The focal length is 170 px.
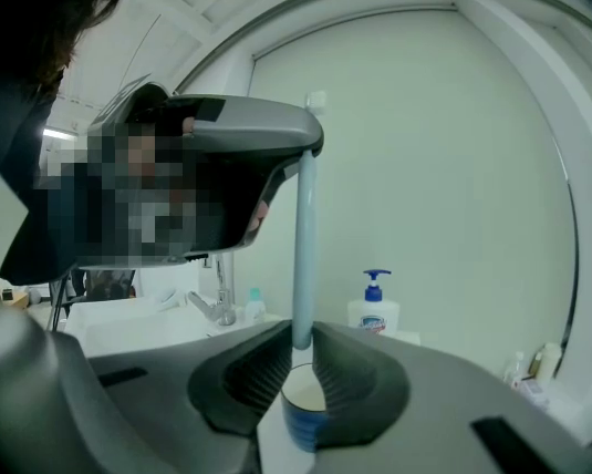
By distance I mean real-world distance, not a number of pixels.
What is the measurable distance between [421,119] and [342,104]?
1.042 feet

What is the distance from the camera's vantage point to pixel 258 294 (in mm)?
421

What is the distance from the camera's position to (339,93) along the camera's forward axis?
58.6 cm

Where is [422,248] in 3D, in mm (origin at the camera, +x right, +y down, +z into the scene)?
(396, 35, 440)

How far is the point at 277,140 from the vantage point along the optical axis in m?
0.104

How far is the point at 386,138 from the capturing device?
497 mm

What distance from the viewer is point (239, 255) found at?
2.562 ft

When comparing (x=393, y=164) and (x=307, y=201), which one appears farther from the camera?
(x=393, y=164)

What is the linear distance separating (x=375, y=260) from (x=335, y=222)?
191 millimetres

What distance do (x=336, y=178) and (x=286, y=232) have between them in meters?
0.282

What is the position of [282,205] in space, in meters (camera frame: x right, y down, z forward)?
(-0.055, -0.129, 0.680)

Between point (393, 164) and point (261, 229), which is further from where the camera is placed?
point (261, 229)

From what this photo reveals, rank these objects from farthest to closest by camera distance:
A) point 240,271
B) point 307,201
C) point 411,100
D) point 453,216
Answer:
point 240,271 → point 411,100 → point 453,216 → point 307,201

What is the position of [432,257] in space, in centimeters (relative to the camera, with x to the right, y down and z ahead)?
(42.5, 6.2, 42.4)

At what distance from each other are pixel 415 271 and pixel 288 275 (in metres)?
0.461

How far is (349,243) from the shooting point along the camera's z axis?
21.67 inches

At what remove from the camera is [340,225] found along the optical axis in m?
0.567

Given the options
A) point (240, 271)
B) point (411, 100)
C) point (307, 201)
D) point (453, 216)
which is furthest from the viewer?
point (240, 271)

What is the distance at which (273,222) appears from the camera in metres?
0.697

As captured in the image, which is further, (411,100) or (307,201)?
(411,100)

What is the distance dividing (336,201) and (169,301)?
0.888 m

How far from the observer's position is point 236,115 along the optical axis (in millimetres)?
92

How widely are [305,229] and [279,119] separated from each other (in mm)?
76
